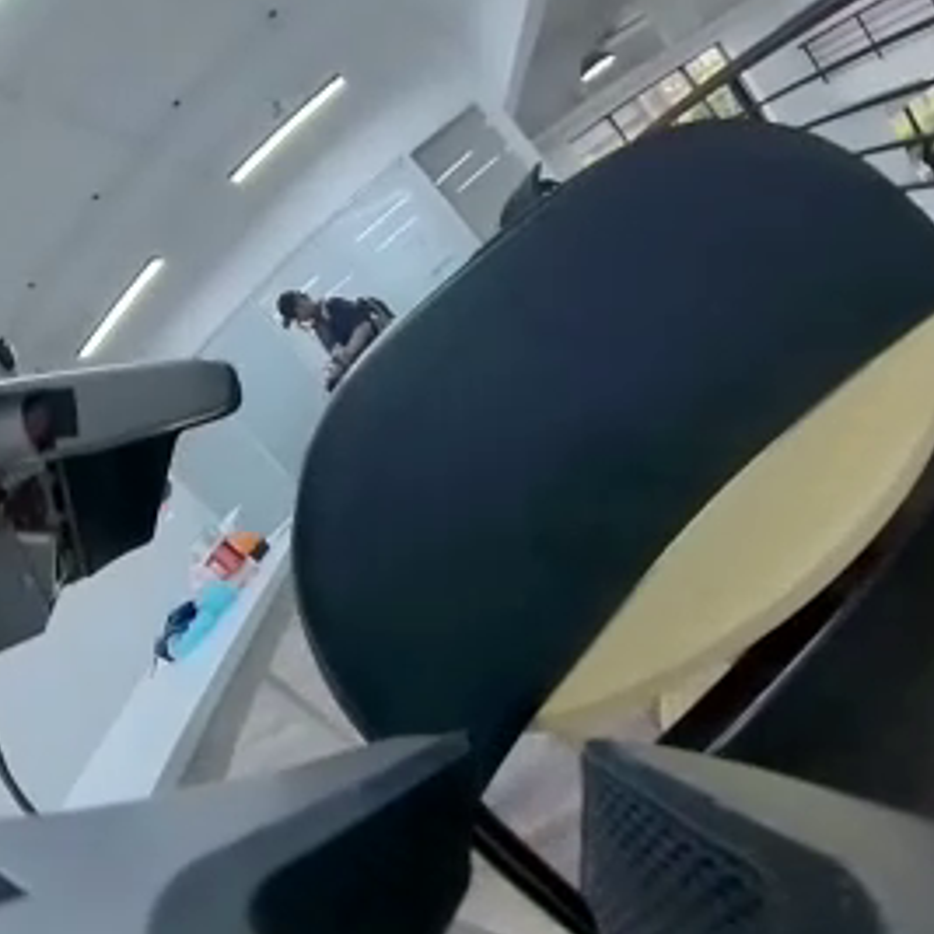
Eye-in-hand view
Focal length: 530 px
Q1. How wide is the backrest at (589, 379), so I know how far to open the claw? Give it in centimetres.
A1. 17.5

